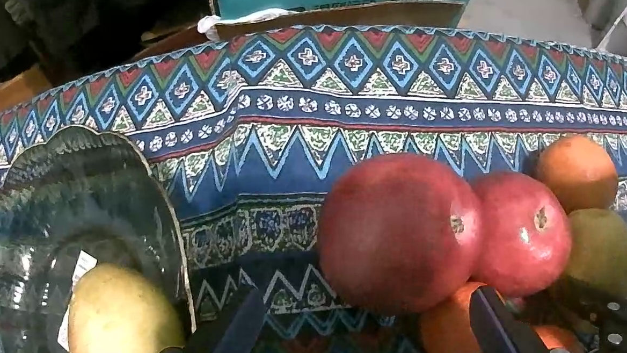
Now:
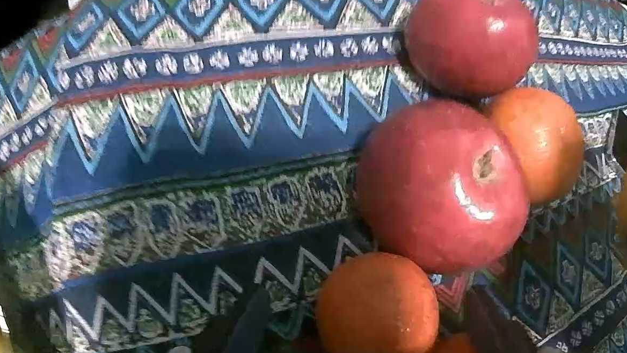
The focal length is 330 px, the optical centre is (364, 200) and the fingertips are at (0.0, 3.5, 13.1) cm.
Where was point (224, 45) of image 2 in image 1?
[375, 99]
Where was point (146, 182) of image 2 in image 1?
[322, 193]
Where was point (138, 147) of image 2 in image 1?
[315, 166]
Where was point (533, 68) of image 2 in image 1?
[595, 137]
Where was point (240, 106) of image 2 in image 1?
[390, 149]
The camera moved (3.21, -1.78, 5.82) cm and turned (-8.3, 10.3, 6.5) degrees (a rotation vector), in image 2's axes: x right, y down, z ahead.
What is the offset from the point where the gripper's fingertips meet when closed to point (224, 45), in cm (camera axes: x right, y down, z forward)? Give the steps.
In image 1: (375, 99)
Lens distortion: too large to triangulate
Depth ≈ 14.5 cm
Right of the camera ≈ -7.2 cm
Down from the camera ≈ -8.0 cm
From the fingertips = (right, down, depth) - fingertips = (-7.2, -8.0, 14.5) - (0.0, 3.5, 13.1) = (-7.2, -11.5, 1.4) cm
Between the fingers? no
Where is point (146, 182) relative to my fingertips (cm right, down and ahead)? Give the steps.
In image 1: (322, 193)
Lens distortion: too large to triangulate
Depth ≈ 11.2 cm
Right of the camera ≈ -8.8 cm
Down from the camera ≈ -0.7 cm
From the fingertips = (right, down, depth) - fingertips = (-8.8, -0.7, 11.2) - (0.0, 3.5, 13.1) = (-8.8, -4.2, -1.9) cm
Between the fingers? no
